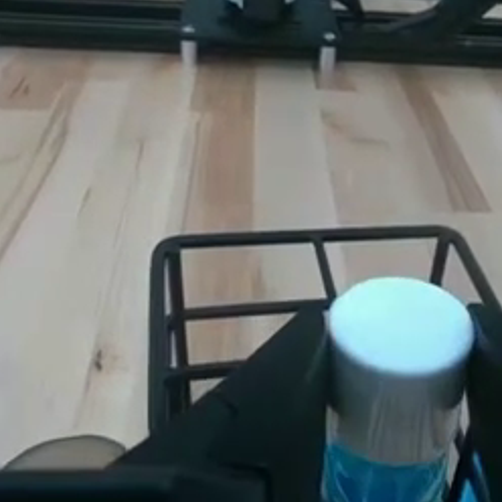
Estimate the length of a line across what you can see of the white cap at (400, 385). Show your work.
Actual size ≈ 2.8 cm
Endpoints: (400, 278), (400, 462)
Size in the image = 462 - 278 = 184 px
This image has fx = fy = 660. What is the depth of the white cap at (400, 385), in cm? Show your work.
Depth = focal length · actual size / size in the image = 660 · 2.8 / 184 = 10.0 cm
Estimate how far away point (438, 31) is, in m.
0.53
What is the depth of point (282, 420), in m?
0.07
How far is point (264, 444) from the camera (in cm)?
6.2
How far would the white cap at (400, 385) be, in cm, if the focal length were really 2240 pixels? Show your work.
Depth = focal length · actual size / size in the image = 2240 · 2.8 / 184 = 34.1 cm
